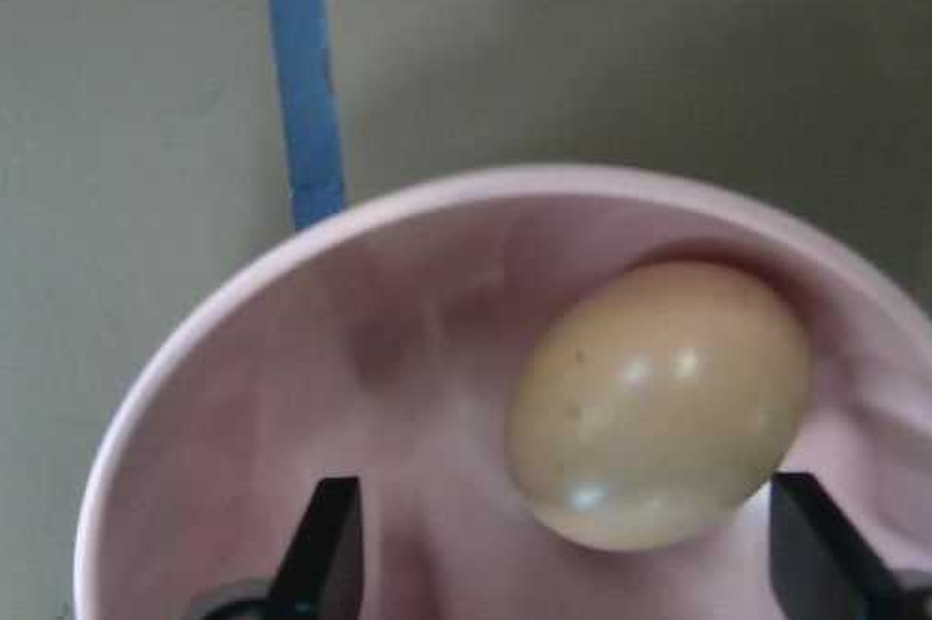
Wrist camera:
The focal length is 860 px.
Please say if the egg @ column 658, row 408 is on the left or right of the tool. right
